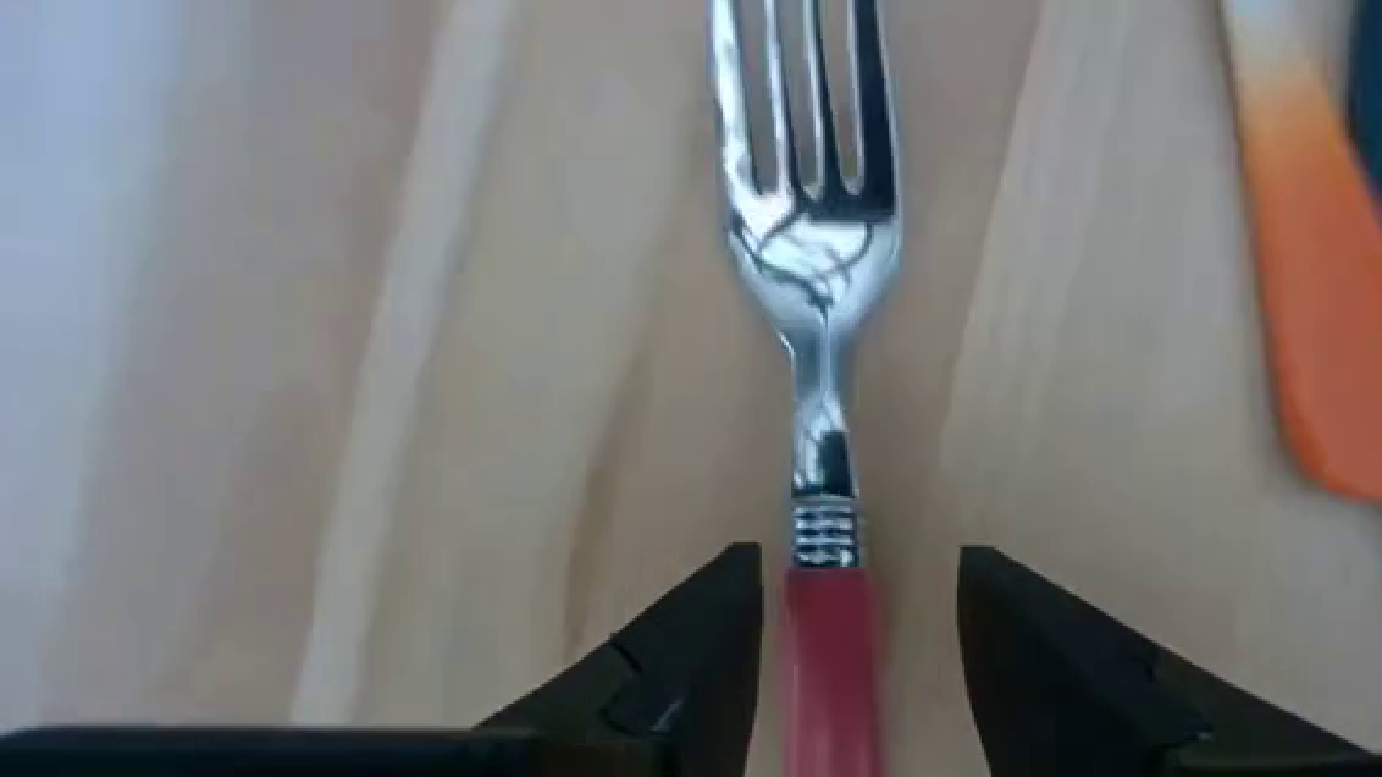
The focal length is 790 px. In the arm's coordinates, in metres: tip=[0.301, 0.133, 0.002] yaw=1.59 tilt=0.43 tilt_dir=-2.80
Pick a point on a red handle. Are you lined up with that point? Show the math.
Red handle: at (836, 707)
Where the gripper would land: (864, 578)
Offset right in the picture ≈ -0.004 m
Offset up in the picture ≈ -0.019 m
Picture right, in the arm's axes = (cos(yaw), sin(yaw)) = (cos(1.59), sin(1.59)) = (-0.019, 1.000)
Picture up, in the arm's axes = (-sin(yaw), cos(yaw)) = (-1.000, -0.019)
Move = offset right * picture right + offset up * picture up = -0.004 * (-0.019, 1.000) + (-0.019) * (-1.000, -0.019) = (0.019, -0.004) m
New position = tip + move = (0.301, 0.133) + (0.019, -0.004) = (0.320, 0.129) m
Length of the move = sqrt(0.019^2 + (-0.004)^2) = 0.019 m
Lined up (within 0.02 m)? 0.019 < 0.02, so yes
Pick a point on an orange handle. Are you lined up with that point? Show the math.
Orange handle: at (1344, 316)
Where the gripper would land: (864, 578)
Offset right in the picture ≈ 0.071 m
Offset up in the picture ≈ 0.039 m
Picture right, in the arm's axes = (cos(yaw), sin(yaw)) = (cos(1.59), sin(1.59)) = (-0.019, 1.000)
Picture up, in the arm's axes = (-sin(yaw), cos(yaw)) = (-1.000, -0.019)
Move = offset right * picture right + offset up * picture up = 0.071 * (-0.019, 1.000) + 0.039 * (-1.000, -0.019) = (-0.040, 0.070) m
New position = tip + move = (0.301, 0.133) + (-0.040, 0.070) = (0.261, 0.203) m
Length of the move = sqrt((-0.040)^2 + 0.070^2) = 0.081 m
Lined up (within 0.02 m)? 0.081 >= 0.02, so no
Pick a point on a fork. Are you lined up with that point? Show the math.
Fork: at (821, 272)
Where the gripper would land: (864, 578)
Offset right in the picture ≈ -0.006 m
Offset up in the picture ≈ 0.047 m
Picture right, in the arm's axes = (cos(yaw), sin(yaw)) = (cos(1.59), sin(1.59)) = (-0.019, 1.000)
Picture up, in the arm's axes = (-sin(yaw), cos(yaw)) = (-1.000, -0.019)
Move = offset right * picture right + offset up * picture up = -0.006 * (-0.019, 1.000) + 0.047 * (-1.000, -0.019) = (-0.047, -0.007) m
New position = tip + move = (0.301, 0.133) + (-0.047, -0.007) = (0.254, 0.126) m
Length of the move = sqrt((-0.047)^2 + (-0.007)^2) = 0.048 m
Lined up (within 0.02 m)? 0.048 >= 0.02, so no
